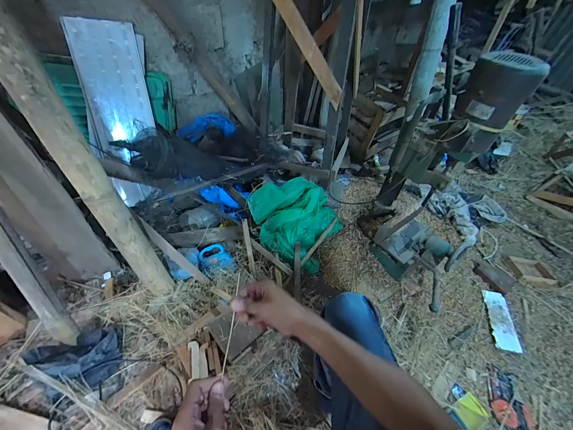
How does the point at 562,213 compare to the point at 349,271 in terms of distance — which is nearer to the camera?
the point at 349,271

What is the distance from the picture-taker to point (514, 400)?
787 millimetres

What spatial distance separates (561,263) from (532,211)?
310 mm

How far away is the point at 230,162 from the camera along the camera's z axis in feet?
3.616

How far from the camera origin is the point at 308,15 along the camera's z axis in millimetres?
1242

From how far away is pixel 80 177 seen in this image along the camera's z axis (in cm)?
64.6

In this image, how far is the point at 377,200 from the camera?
1.020 meters

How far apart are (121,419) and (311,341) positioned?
0.702 m

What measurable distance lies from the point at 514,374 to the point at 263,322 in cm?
99.2

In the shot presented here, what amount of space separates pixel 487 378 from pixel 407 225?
56.0 cm

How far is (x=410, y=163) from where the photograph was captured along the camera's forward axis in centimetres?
81.3

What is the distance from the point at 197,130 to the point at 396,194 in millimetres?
1029

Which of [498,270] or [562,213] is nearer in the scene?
[498,270]

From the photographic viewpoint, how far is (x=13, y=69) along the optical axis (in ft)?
1.698

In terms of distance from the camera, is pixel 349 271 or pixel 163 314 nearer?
pixel 163 314

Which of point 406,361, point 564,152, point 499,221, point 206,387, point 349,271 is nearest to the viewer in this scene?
point 206,387

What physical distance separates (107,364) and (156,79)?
3.655 ft

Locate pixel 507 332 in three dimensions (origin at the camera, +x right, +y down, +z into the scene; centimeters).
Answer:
(82.1, 43.6, 92.0)

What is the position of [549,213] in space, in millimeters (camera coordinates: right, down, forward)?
(1427, -6, 1347)

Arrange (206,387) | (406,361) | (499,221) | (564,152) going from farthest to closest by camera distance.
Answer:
1. (564,152)
2. (499,221)
3. (406,361)
4. (206,387)

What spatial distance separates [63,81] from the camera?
91.7 cm

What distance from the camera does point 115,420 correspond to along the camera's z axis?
686 mm

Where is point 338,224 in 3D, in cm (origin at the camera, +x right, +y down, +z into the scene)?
(21.7, 3.7, 102.8)
